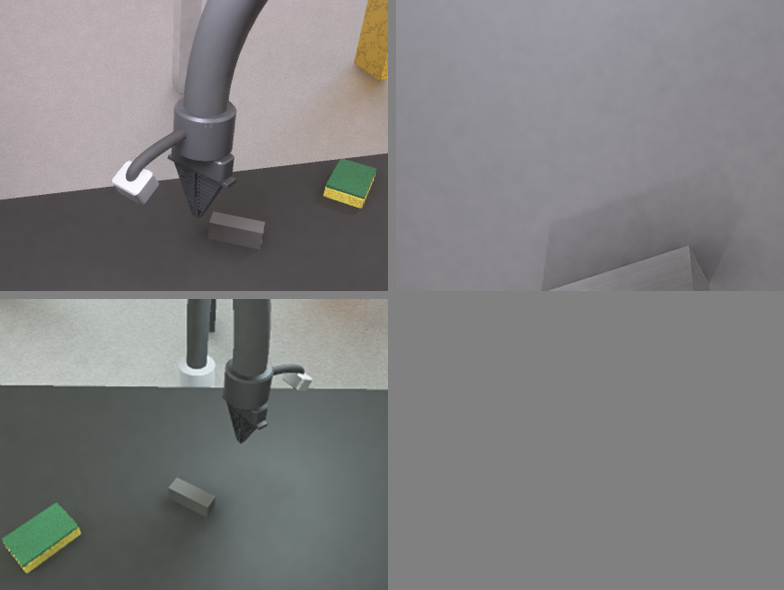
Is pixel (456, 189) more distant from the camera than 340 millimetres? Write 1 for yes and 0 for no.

0

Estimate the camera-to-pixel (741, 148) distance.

Approx. 214 millimetres

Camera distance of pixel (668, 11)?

Approx. 188 millimetres

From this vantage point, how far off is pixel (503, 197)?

Approx. 239 millimetres

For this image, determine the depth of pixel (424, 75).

Approx. 213 millimetres

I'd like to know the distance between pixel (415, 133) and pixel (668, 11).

Approx. 118 millimetres

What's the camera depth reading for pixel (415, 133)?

Approx. 227 millimetres

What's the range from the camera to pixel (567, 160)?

Approx. 226 millimetres

